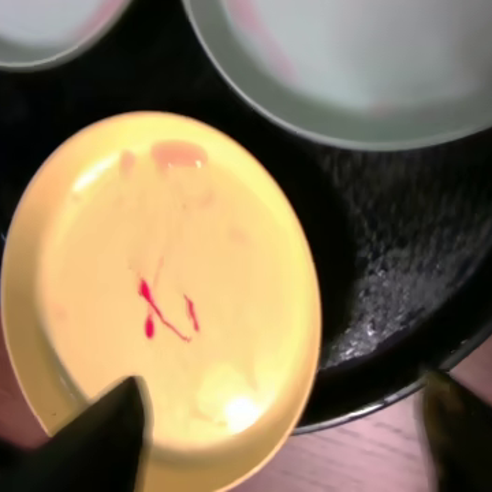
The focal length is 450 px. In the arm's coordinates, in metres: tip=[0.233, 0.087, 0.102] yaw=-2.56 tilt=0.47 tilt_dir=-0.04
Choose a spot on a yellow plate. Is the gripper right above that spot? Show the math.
Yellow plate: at (161, 297)
Spot straight below the gripper: (368, 285)
Gap right in the picture ≈ -0.101 m
Gap up in the picture ≈ -0.014 m
Picture right, in the arm's axes = (cos(yaw), sin(yaw)) = (cos(-2.56), sin(-2.56)) = (-0.836, -0.549)
Picture up, in the arm's axes = (-sin(yaw), cos(yaw)) = (0.549, -0.836)
Move = gap right × picture right + gap up × picture up = -0.101 × (-0.836, -0.549) + (-0.014) × (0.549, -0.836) = (0.077, 0.067) m
Goal = tip + move = (0.233, 0.087) + (0.077, 0.067) = (0.310, 0.154) m
Length of the move = √(0.077² + 0.067²) = 0.102 m
Lined up (within 0.02 m)? 0.102 ≥ 0.02, so no
